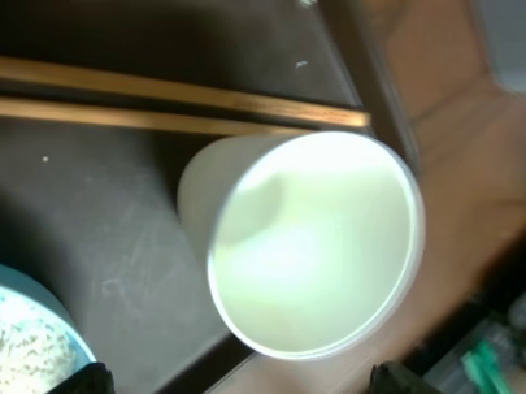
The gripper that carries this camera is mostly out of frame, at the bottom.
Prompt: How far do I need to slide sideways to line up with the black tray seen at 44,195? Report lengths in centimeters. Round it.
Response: Left: 8 centimeters

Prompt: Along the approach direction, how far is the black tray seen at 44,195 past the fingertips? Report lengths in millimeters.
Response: 97 millimeters

